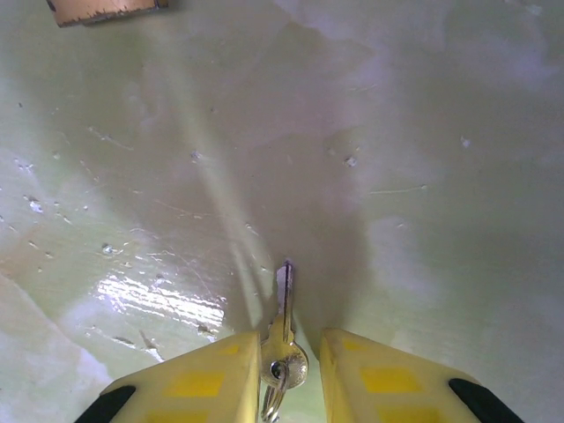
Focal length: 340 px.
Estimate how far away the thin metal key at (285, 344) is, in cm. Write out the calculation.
Real size ≈ 3.8 cm
Edges: (284, 395), (288, 261)
Size in the image = sqrt((288 - 284)^2 + (395 - 261)^2) = 134 px
Depth = focal length * real size / size in the image = 340 * 3.8 / 134 = 9.6 cm
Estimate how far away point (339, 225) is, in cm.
9.2
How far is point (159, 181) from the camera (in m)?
0.098
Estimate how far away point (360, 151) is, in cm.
9.0
